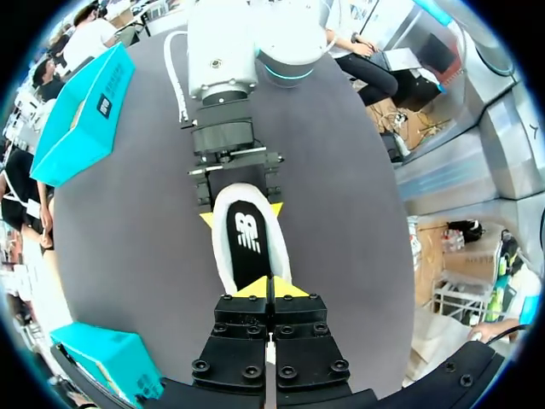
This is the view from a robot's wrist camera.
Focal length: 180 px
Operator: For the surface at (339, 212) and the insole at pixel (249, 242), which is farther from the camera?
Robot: surface at (339, 212)
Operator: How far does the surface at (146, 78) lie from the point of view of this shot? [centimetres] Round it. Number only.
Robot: 33
